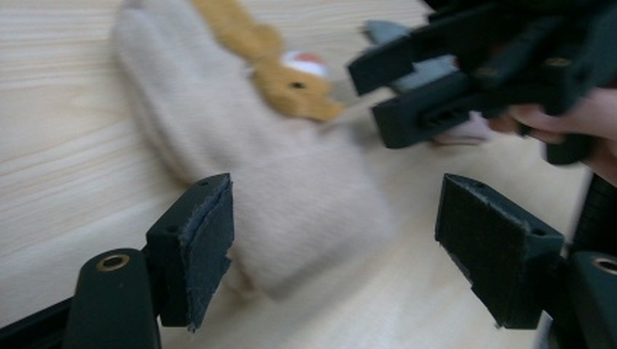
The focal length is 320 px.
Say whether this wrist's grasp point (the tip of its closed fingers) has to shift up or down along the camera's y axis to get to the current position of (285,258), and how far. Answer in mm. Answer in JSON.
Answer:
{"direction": "down", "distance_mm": 24}

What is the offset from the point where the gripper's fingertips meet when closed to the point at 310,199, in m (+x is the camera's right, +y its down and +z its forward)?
(-0.009, 0.003, 0.016)

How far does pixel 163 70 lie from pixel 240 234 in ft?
0.288

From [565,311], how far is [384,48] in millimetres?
164

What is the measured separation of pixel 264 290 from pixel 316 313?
41 mm

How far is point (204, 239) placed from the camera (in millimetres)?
74

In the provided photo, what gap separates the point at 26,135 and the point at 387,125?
155 mm

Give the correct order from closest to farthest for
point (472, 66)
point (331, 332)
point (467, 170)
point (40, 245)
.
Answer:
point (40, 245), point (331, 332), point (472, 66), point (467, 170)

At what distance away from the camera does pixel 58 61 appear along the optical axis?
0.516 feet

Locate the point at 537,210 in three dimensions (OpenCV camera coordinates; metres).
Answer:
(0.204, 0.032, 0.279)

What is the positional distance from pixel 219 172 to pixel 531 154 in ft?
1.140

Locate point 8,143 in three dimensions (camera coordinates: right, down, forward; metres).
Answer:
(-0.123, -0.013, 0.128)

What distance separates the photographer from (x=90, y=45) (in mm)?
171

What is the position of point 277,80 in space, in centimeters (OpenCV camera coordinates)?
(-1.4, -4.2, 14.2)

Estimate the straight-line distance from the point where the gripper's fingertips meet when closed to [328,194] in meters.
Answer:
0.020

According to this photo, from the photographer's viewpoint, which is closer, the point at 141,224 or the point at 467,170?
the point at 141,224

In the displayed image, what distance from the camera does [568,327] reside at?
6.1cm

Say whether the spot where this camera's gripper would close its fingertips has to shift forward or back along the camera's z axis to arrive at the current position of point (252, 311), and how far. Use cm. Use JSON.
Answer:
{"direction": "forward", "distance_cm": 2.0}

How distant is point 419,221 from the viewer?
207mm

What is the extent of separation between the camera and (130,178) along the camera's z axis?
0.142 m

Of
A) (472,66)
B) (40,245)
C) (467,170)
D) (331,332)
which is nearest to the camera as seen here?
(40,245)

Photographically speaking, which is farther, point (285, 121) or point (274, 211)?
point (285, 121)

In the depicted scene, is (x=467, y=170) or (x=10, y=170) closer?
(x=10, y=170)

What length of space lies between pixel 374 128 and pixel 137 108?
0.522ft

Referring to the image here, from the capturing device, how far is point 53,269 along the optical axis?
0.370 feet

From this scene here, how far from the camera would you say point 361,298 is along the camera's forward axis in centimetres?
15.9

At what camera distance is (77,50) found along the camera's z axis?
16.6cm
